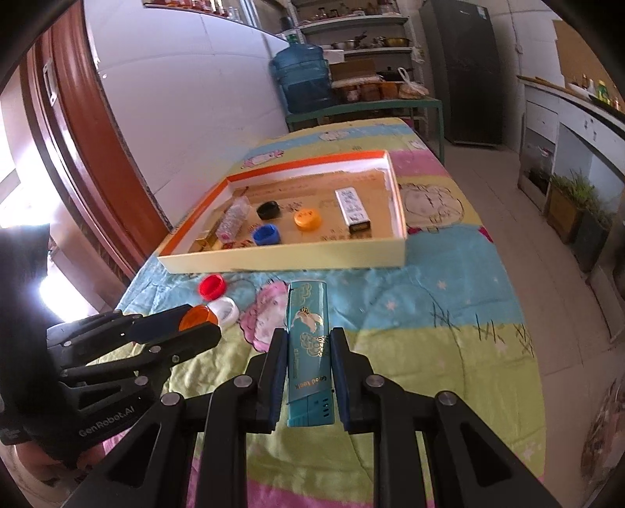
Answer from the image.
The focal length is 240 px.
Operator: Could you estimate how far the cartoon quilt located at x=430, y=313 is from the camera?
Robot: 0.169 m
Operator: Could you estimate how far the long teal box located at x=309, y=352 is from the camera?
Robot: 0.112 m
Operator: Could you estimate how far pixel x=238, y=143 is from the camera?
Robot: 0.654 m
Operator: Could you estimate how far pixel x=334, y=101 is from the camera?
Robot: 1.006 m
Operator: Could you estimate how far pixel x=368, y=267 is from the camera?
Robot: 0.217 m
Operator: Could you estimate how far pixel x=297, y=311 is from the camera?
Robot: 0.127 m
